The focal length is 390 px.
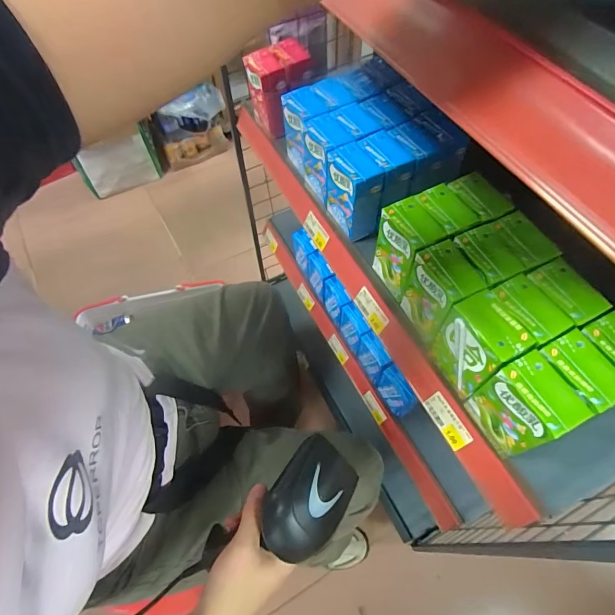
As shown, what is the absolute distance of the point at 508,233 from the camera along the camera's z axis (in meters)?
0.404

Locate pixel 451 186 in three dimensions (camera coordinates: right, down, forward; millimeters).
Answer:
(160, -135, 439)

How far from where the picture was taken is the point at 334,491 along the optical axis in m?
0.352

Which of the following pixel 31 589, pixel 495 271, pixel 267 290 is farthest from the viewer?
pixel 267 290

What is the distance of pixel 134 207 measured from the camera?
1593 mm

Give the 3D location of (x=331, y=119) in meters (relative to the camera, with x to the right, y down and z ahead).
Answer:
(0.031, -0.241, 0.505)

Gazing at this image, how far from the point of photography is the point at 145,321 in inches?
26.28

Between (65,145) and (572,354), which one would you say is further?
(572,354)

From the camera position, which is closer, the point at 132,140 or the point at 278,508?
the point at 278,508

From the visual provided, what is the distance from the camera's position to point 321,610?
945mm

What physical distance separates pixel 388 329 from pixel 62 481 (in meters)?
0.360

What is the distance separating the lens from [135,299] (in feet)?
3.585

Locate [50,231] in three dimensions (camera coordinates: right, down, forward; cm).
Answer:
(-100.0, -29.5, 153.7)

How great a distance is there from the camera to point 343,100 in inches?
20.60

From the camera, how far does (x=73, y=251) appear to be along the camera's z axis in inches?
58.14

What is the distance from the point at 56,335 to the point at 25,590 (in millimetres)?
144

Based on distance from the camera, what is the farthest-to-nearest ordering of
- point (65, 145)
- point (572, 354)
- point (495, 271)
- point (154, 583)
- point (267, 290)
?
point (267, 290) → point (154, 583) → point (495, 271) → point (572, 354) → point (65, 145)

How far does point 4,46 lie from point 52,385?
0.185 metres

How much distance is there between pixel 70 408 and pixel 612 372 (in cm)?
41.4

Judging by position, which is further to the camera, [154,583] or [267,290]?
[267,290]

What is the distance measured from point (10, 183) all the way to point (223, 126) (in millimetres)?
1621

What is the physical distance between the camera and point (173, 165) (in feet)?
5.454

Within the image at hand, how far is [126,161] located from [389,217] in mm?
1444
